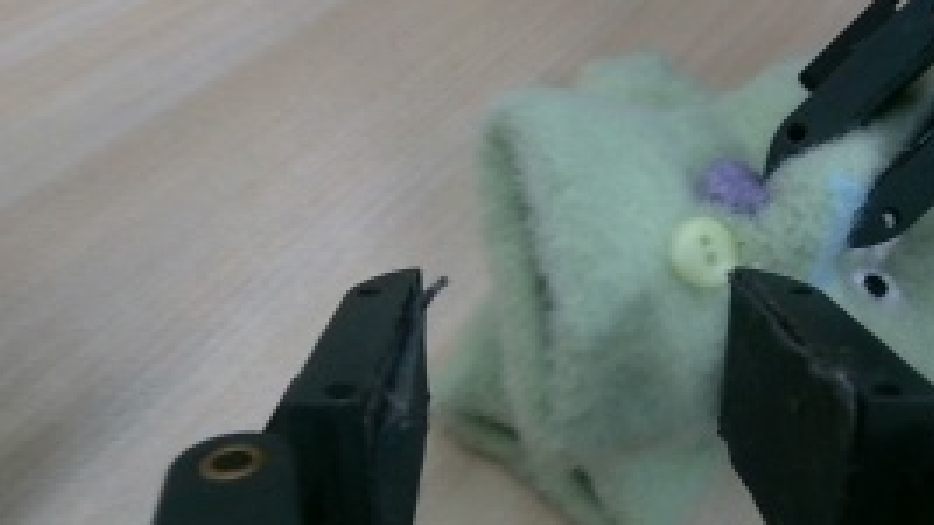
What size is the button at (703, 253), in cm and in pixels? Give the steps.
Real size ≈ 1.0 cm
Endpoints: (703, 218), (703, 285)
Size in the image = 285 - 218 = 67 px
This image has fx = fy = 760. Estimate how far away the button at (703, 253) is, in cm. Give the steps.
Distance from the camera = focal length * real size / size in the image = 760 * 1.0 / 67 = 11.3 cm
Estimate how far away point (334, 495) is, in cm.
7.3
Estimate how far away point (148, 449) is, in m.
0.133
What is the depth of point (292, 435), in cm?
7.2
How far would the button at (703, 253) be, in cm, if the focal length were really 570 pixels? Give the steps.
Distance from the camera = focal length * real size / size in the image = 570 * 1.0 / 67 = 8.5 cm
